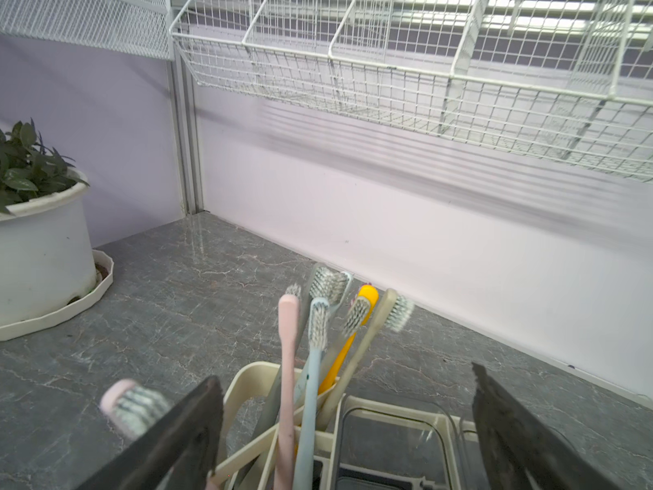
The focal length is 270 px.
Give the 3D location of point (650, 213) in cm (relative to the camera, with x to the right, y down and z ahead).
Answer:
(37.4, -3.4, 28.8)

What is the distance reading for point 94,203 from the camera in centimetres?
52.2

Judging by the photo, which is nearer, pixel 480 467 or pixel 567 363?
pixel 480 467

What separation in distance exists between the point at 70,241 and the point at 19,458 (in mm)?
194

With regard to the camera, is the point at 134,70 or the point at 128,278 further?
the point at 134,70

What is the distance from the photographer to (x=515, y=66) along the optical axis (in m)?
0.300

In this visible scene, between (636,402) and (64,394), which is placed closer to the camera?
(64,394)

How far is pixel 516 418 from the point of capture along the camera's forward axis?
72 millimetres

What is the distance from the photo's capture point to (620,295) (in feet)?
1.059

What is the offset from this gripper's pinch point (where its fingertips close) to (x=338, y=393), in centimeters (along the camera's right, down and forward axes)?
(0.0, 3.3, 6.8)

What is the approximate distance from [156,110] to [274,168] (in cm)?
25.2

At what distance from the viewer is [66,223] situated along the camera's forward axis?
0.326 meters

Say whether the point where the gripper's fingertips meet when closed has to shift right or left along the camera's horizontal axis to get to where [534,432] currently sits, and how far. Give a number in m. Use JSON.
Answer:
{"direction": "right", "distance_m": 0.045}

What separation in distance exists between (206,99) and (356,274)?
44.3 cm

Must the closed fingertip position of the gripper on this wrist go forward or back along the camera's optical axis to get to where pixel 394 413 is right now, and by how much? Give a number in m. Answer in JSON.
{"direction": "forward", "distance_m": 0.097}

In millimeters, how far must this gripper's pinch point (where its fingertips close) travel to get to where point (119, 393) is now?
76

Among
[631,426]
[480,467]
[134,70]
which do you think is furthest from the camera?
[134,70]

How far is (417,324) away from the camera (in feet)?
1.345

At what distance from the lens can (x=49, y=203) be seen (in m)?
0.298

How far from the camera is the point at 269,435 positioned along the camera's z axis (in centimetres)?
15.4

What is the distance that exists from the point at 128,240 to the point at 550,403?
68.5 cm

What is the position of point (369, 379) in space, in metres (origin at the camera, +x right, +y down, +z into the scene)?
(0.053, 0.148, 0.326)

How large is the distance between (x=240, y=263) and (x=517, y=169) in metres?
0.446

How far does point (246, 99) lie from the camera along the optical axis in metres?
0.517

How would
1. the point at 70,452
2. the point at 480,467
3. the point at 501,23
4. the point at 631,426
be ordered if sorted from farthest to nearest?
1. the point at 631,426
2. the point at 501,23
3. the point at 70,452
4. the point at 480,467

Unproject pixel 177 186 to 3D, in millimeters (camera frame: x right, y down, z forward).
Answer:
(-327, -122, 631)

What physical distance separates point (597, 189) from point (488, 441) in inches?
14.75
